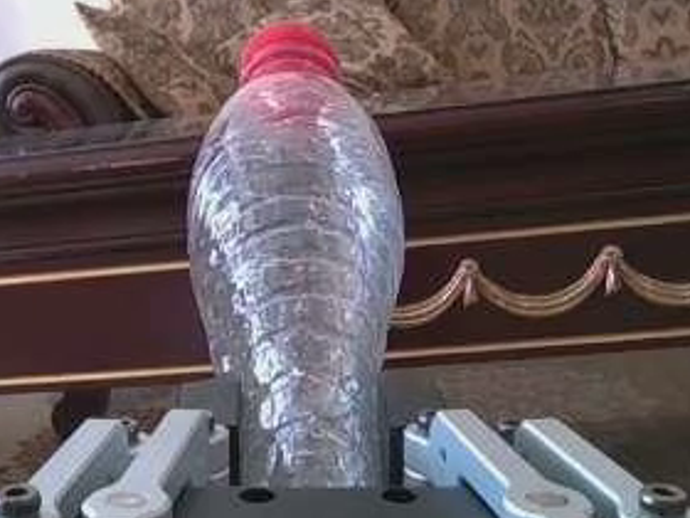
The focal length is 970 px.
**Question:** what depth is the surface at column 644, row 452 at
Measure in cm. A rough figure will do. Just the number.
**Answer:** 134

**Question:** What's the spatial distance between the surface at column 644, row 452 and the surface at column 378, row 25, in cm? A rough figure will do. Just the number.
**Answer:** 133

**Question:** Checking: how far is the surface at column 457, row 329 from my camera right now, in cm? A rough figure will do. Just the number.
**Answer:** 81

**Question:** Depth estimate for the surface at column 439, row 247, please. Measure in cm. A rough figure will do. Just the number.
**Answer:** 79

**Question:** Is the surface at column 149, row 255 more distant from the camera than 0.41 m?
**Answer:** Yes.

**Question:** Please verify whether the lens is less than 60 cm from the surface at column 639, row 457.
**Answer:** No.

